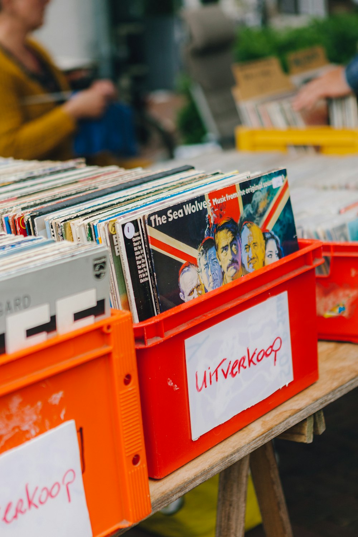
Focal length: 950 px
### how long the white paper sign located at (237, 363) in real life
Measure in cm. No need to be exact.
32cm

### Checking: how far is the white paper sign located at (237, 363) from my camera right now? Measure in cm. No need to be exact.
179cm

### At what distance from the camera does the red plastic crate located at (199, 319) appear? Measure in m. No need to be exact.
1.70m

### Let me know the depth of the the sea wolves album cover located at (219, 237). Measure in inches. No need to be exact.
69in

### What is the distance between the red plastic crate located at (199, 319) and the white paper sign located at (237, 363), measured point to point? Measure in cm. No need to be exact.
15cm

